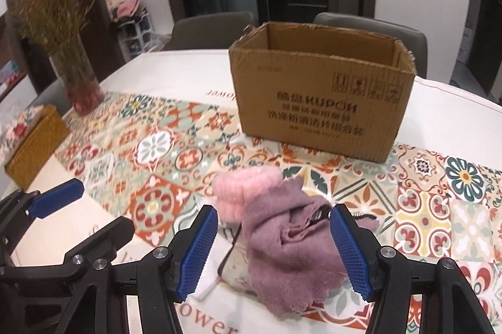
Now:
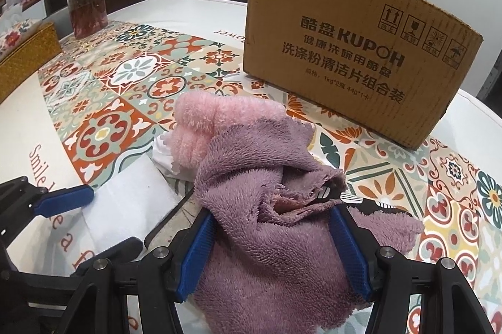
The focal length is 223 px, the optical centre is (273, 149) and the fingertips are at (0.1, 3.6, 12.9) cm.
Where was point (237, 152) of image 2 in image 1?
[263, 210]
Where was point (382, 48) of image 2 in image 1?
[339, 103]
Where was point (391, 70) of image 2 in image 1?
[349, 116]
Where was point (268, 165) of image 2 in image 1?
[280, 212]
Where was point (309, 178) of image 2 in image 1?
[305, 211]
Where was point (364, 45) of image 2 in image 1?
[325, 103]
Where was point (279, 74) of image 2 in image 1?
[270, 132]
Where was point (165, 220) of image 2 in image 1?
[227, 256]
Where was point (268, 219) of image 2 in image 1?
[286, 241]
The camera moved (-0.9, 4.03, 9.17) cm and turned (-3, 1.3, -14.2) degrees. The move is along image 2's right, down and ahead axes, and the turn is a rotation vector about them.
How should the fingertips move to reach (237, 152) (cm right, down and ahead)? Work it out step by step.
Match in image 1: (263, 210)
Lens distortion: small
Without the rotation = (263, 210) rotated by (3, -1.3, 14.2) degrees = (245, 193)
Disparity in y = 193 - 152 = 41 px
Pixels from centre = 193 - 149 = 44 px
Depth = (focal length * move down - pixels from centre * move ahead) / disparity = (223 * 4.03 - 44 * 9.17) / 41 = (898.69 - 403.48) / 41 = 495.21 / 41 = 12.1 cm
Right of the camera = (x - centre x) * depth / focal length = (237 - 273) * 12.1 / 223 = -2.0 cm
Down from the camera = (y - centre y) * depth / focal length = (152 - 149) * 12.1 / 223 = 0.2 cm
From the fingertips = (right, down, depth) - fingertips = (-2.0, 0.2, 12.1) - (0.1, 3.6, 12.9) = (-2.1, -3.4, -0.8) cm
Between the fingers? no
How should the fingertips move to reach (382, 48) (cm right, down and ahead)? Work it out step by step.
Match in image 1: (339, 103)
Lens distortion: too large to triangulate
Depth ~ 16.4 cm
Right of the camera ~ 9.5 cm
Down from the camera ~ -8.9 cm
From the fingertips = (right, down, depth) - fingertips = (9.5, -8.9, 16.4) - (0.1, 3.6, 12.9) = (9.4, -12.5, 3.5) cm
Between the fingers? no
